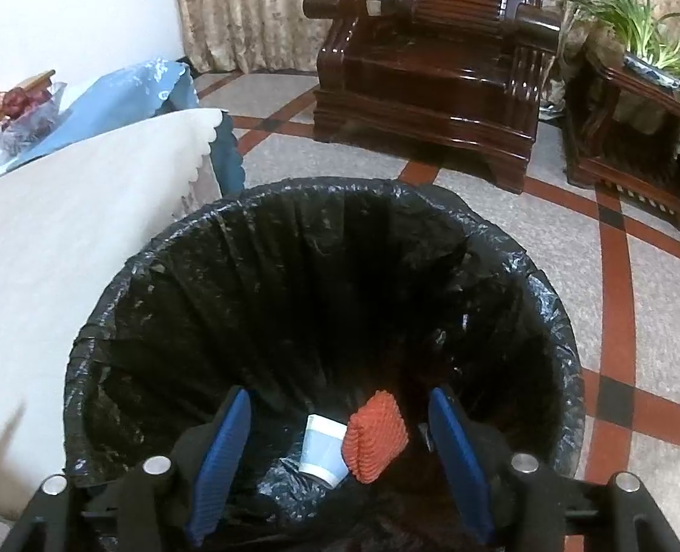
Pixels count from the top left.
What's the camera's distance to the spot at column 574, row 186 (cm)?
That's 118.1cm.

How far does the spot at column 332, row 222 lie from the point of view of this shot (cm)?
Somewhere near 31.4cm.

At what distance from the camera does the spot at column 90, row 90 appear (cm)?
It's roughly 81.1cm from the lens.

